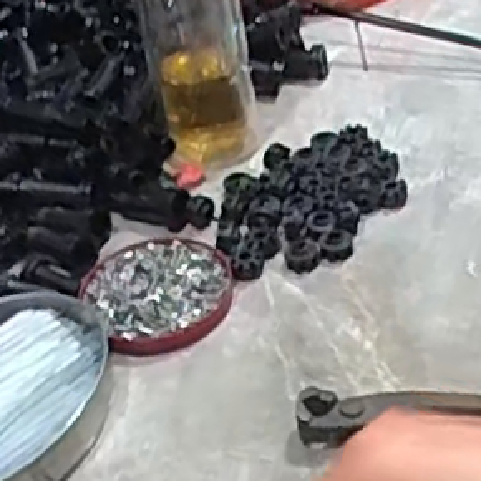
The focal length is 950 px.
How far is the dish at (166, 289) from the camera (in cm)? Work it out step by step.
Opposite edges: (79, 294), (232, 294)
True size ≈ 8.4 cm
Apparent size = 232 - 79 = 153 px
Distance = focal length * true size / apparent size = 950 * 8.4 / 153 = 52.2 cm
